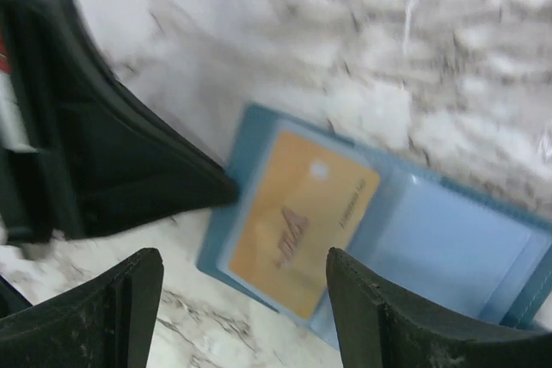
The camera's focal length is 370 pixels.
<question>Do we move right or left to line up with the yellow card at pixel x=315, y=191?</question>
<answer>Right.</answer>
<question>How far forward is the yellow card at pixel x=315, y=191, measured from the fingertips along where the gripper points? Give it in centimetres.</question>
<answer>4.2 cm.</answer>
